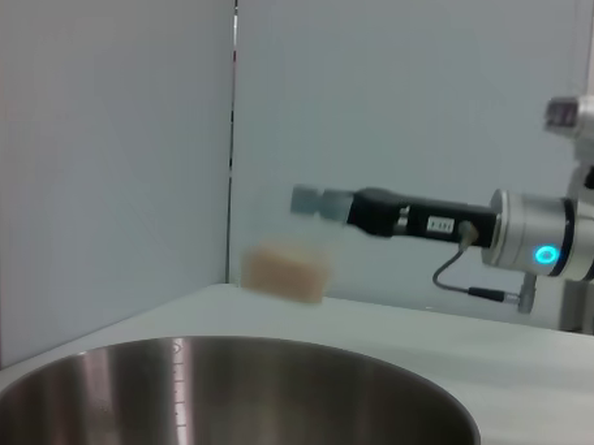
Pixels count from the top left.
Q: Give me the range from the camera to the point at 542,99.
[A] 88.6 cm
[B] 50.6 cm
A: A
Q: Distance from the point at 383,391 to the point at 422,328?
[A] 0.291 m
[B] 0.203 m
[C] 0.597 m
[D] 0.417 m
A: D
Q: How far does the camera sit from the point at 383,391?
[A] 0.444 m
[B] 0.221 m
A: A
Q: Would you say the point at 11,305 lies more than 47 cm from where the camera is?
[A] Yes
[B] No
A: A
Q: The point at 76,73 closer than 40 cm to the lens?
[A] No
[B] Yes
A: A
